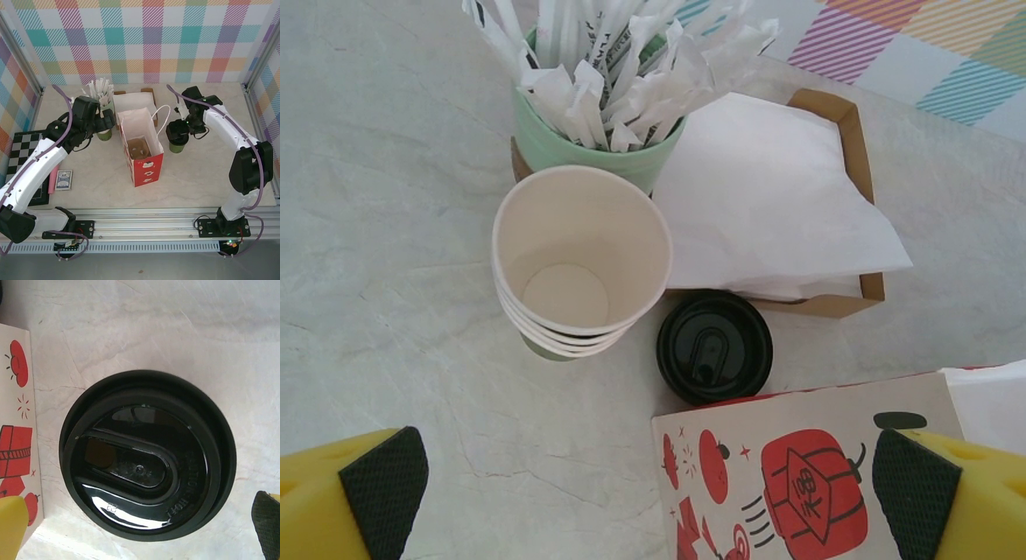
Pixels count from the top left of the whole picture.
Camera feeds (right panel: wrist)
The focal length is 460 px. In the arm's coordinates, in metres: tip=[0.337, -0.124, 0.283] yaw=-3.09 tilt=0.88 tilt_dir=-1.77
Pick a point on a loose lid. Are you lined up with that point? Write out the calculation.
Loose lid: at (714, 345)
Where the gripper would land if it went straight down: (545, 464)
Gap right in the picture ≈ 0.125 m
Gap up in the picture ≈ 0.090 m
Picture right, in the arm's axes = (cos(yaw), sin(yaw)) = (cos(-3.09), sin(-3.09)) = (-0.999, -0.052)
Picture up, in the arm's axes = (-sin(yaw), cos(yaw)) = (0.052, -0.999)
Move = gap right · picture right + gap up · picture up = 0.125 · (-0.999, -0.052) + 0.090 · (0.052, -0.999) = (-0.120, -0.096) m
Target = tip + move = (0.337, -0.124) + (-0.120, -0.096) = (0.217, -0.220) m
Length of the move = √((-0.120)² + (-0.096)²) = 0.154 m
Lined up (within 0.02 m)? 0.154 ≥ 0.02, so no
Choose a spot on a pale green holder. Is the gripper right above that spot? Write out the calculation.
Pale green holder: at (542, 133)
Where the gripper would land if it went straight down: (545, 464)
Gap right in the picture ≈ -0.027 m
Gap up in the picture ≈ 0.163 m
Picture right, in the arm's axes = (cos(yaw), sin(yaw)) = (cos(-3.09), sin(-3.09)) = (-0.999, -0.052)
Picture up, in the arm's axes = (-sin(yaw), cos(yaw)) = (0.052, -0.999)
Move = gap right · picture right + gap up · picture up = -0.027 · (-0.999, -0.052) + 0.163 · (0.052, -0.999) = (0.035, -0.161) m
Target = tip + move = (0.337, -0.124) + (0.035, -0.161) = (0.372, -0.285) m
Length of the move = √(0.035² + (-0.161)²) = 0.165 m
Lined up (within 0.02 m)? 0.165 ≥ 0.02, so no
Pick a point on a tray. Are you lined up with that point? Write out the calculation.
Tray: at (853, 140)
Where the gripper would land if it went straight down: (545, 464)
Gap right in the picture ≈ 0.272 m
Gap up in the picture ≈ 0.295 m
Picture right, in the arm's axes = (cos(yaw), sin(yaw)) = (cos(-3.09), sin(-3.09)) = (-0.999, -0.052)
Picture up, in the arm's axes = (-sin(yaw), cos(yaw)) = (0.052, -0.999)
Move = gap right · picture right + gap up · picture up = 0.272 · (-0.999, -0.052) + 0.295 · (0.052, -0.999) = (-0.256, -0.309) m
Target = tip + move = (0.337, -0.124) + (-0.256, -0.309) = (0.081, -0.433) m
Length of the move = √((-0.256)² + (-0.309)²) = 0.401 m
Lined up (within 0.02 m)? 0.401 ≥ 0.02, so no
